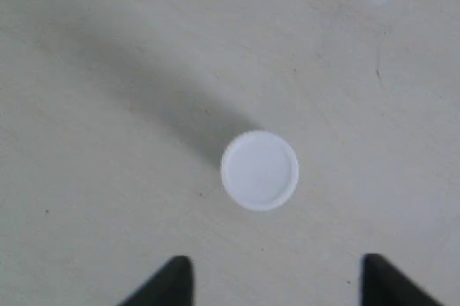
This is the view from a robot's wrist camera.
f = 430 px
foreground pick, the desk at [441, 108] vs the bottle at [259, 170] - the bottle
